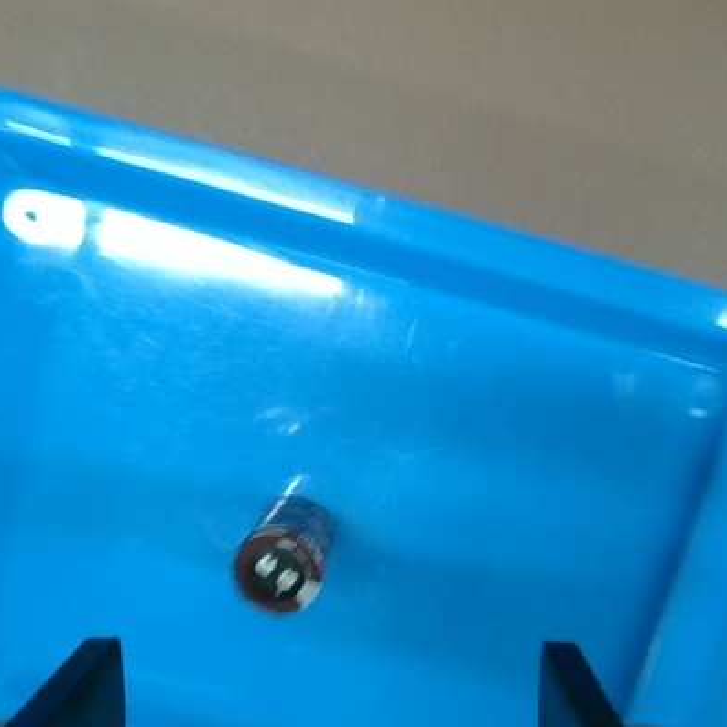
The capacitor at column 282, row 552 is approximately 1.1 inches in width.
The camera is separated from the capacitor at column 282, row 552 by 9.2 inches.
